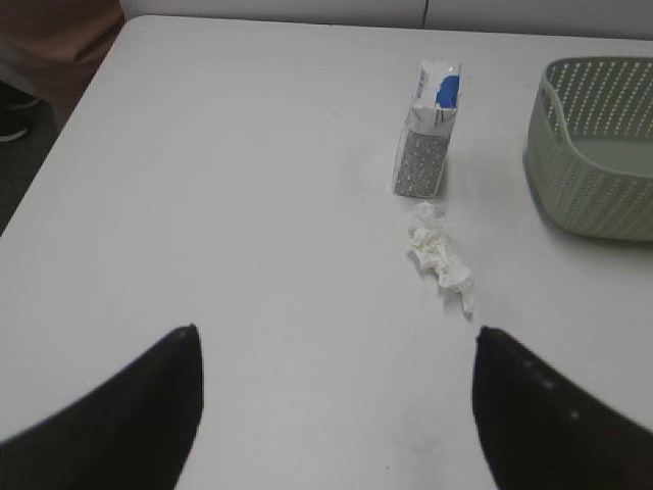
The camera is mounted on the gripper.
The distance between the lens and the spot at (x=443, y=70) is 42.0 cm.
The spot at (x=148, y=132) sits 52.3 cm from the camera.
Relative to the camera, the spot at (x=513, y=39) sits at a depth of 64.3 cm.
The straight-line distance between the spot at (x=148, y=132) and the spot at (x=513, y=39) is 46.1 cm.
